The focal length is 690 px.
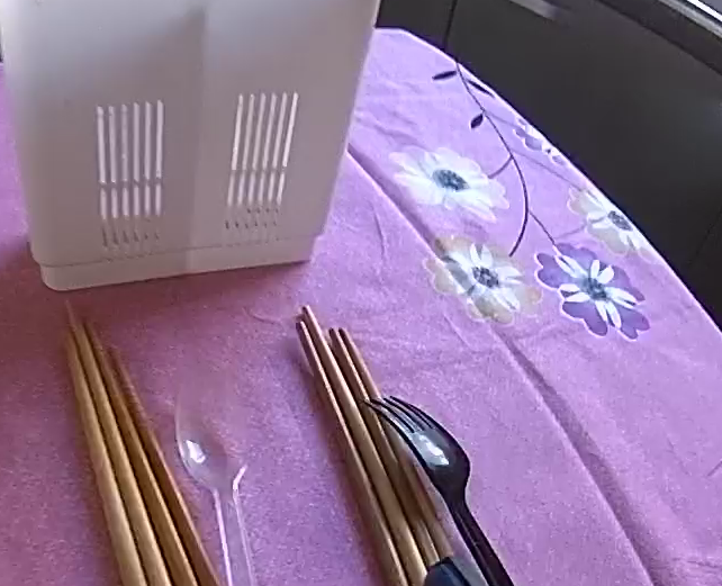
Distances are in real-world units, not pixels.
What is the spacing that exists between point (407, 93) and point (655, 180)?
0.414m

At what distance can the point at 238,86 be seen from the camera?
248 mm

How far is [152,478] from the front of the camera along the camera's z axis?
0.759ft

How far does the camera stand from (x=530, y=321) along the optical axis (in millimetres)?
349

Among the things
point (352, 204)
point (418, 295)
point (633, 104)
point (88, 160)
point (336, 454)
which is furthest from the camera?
point (633, 104)

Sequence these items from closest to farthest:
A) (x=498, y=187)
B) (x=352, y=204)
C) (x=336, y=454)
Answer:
(x=336, y=454) → (x=352, y=204) → (x=498, y=187)

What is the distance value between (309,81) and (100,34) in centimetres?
8.2

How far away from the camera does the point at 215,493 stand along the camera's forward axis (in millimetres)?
234

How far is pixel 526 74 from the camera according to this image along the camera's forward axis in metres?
0.821

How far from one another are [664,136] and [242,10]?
2.127ft

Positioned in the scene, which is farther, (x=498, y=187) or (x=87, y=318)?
(x=498, y=187)

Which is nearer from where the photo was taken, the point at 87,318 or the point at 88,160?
the point at 88,160

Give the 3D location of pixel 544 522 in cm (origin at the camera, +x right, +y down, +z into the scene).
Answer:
(7.9, 8.8, 26.6)

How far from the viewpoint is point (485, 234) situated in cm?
39.1

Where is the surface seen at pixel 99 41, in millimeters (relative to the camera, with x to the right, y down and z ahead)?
(-82, -87, 210)

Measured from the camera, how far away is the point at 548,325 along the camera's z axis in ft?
1.147

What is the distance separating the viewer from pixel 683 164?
73.0 cm

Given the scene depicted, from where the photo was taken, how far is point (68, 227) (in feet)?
0.855

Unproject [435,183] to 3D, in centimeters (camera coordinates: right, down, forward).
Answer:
(4.7, -6.5, 41.6)

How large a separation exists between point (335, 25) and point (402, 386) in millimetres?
149

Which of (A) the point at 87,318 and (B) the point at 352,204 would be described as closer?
(A) the point at 87,318

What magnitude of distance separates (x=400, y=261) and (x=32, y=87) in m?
0.202

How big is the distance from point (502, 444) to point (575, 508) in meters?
0.042
